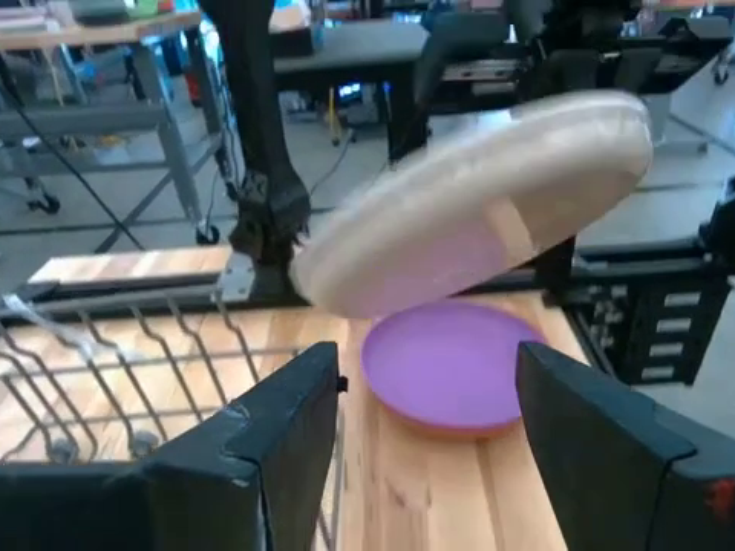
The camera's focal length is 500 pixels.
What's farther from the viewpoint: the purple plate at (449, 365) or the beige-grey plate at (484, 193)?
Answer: The purple plate.
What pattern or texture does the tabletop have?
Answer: light wood grain
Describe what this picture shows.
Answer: A black gripper faces a wooden table with a purple plate and a metal wire rack, while a blurry cream-coloured dish is held up above the table in a cluttered workshop.
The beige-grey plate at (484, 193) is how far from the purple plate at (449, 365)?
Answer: Roughly 372 millimeters.
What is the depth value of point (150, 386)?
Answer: Roughly 559 millimeters.
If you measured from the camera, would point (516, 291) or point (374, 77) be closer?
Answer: Point (516, 291).
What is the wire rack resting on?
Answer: the wooden tabletop
